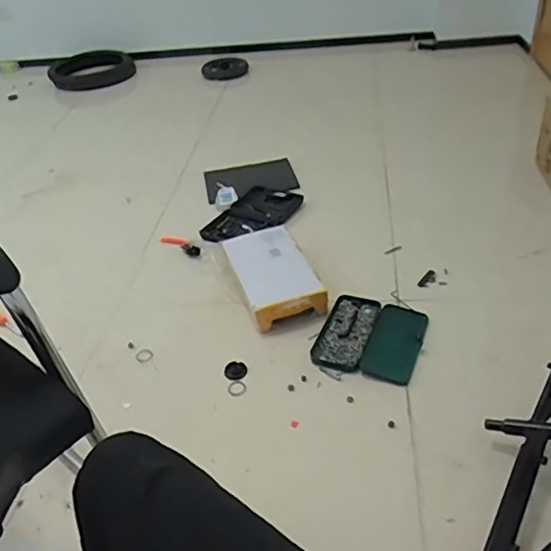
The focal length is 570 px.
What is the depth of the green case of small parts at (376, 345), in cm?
144.7
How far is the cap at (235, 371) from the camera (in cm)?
140.3
